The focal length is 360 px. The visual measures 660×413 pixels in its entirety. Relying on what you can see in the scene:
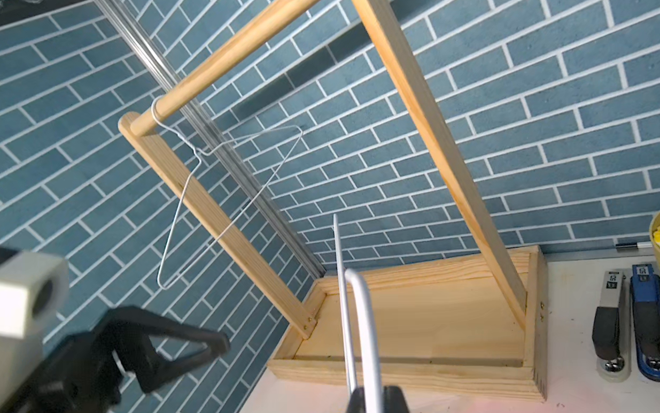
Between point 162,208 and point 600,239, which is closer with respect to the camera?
point 600,239

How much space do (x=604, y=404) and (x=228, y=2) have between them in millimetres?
840

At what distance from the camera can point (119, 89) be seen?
0.83 m

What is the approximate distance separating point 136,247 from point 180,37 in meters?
0.43

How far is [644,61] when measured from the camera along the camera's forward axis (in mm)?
413

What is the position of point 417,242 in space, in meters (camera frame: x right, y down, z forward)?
(0.210, 0.079, 0.835)

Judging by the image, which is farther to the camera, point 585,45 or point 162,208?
point 162,208

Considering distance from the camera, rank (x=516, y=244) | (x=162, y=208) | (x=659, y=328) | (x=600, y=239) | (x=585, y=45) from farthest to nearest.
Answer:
1. (x=162, y=208)
2. (x=516, y=244)
3. (x=600, y=239)
4. (x=585, y=45)
5. (x=659, y=328)

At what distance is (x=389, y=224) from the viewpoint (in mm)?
846

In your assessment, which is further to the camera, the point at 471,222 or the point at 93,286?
the point at 93,286

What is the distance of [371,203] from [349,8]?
39.5cm

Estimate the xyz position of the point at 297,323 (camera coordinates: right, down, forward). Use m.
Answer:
(-0.069, 0.256, 0.869)

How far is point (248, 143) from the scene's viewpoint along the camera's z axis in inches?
36.33

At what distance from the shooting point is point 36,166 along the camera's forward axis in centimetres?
72.7

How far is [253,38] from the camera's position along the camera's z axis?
1.477 ft

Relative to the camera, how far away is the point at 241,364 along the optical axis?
3.074 ft

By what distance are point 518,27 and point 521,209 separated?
308 millimetres

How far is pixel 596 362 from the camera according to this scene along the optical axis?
463 millimetres

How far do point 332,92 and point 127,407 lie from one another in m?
0.70

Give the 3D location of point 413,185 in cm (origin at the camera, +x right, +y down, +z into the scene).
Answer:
(17.8, -4.0, 73.8)

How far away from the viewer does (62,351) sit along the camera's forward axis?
23.9 cm

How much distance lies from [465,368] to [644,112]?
417 mm

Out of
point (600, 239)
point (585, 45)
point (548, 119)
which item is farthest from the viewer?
point (600, 239)
